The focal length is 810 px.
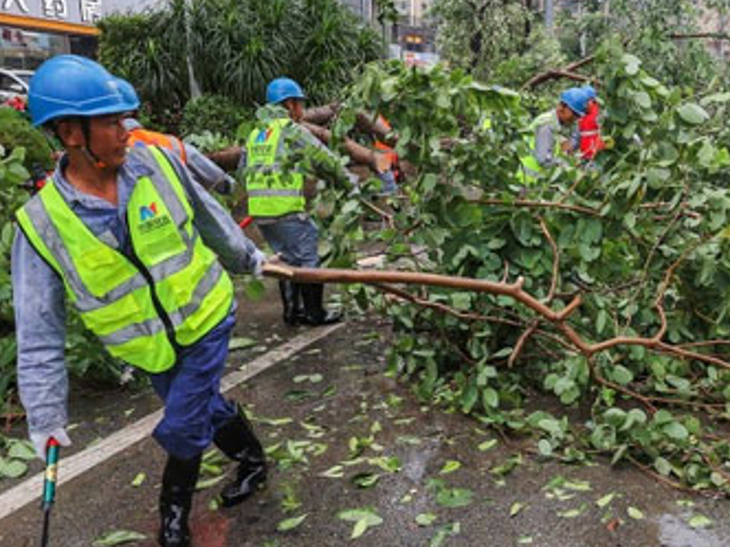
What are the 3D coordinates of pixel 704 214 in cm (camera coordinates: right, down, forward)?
(178, -31, 414)

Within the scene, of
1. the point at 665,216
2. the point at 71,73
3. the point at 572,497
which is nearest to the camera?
the point at 71,73

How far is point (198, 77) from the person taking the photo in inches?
486

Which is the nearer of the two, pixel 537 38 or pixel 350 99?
pixel 350 99

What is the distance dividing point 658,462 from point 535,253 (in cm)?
139

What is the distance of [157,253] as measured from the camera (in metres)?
2.84

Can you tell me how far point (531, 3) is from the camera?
32.9m

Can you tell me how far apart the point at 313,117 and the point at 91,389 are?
2602 mm

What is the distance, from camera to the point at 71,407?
4553mm

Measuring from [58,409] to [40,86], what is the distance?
1.04m

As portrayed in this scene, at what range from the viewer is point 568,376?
12.8ft

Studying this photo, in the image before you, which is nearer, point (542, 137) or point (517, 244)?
point (517, 244)

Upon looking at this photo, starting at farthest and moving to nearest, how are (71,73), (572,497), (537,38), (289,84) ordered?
1. (537,38)
2. (289,84)
3. (572,497)
4. (71,73)

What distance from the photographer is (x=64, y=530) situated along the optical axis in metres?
3.28

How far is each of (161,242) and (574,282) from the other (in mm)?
2586

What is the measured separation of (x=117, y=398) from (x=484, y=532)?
2420 millimetres

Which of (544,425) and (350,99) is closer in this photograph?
(544,425)

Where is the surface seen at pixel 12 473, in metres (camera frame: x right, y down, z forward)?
(-1.56, 0.90, 3.74)

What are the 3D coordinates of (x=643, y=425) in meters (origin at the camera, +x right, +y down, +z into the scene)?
(1.30, 0.71, 3.67)

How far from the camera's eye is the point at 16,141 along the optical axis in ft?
30.7

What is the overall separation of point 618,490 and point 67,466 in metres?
2.49

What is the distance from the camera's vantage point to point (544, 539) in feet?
10.0

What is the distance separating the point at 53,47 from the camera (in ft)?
80.2
